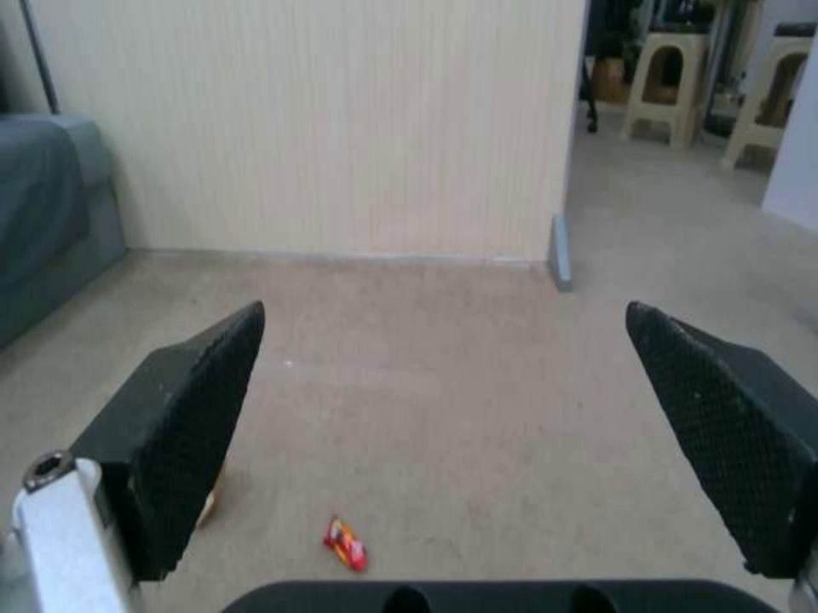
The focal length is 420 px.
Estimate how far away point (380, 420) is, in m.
0.71
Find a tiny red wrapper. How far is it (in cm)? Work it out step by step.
Pixel: (345, 544)
Edges: (328, 526), (366, 566)
Size in the image = √((366 − 328)² + (566 − 526)²) = 55 px
Real size ≈ 6.7 cm
Distance = focal length × real size / size in the image = 420 × 6.7 / 55 = 51.2 cm
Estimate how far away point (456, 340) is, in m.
0.89
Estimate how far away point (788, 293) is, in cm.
105.3
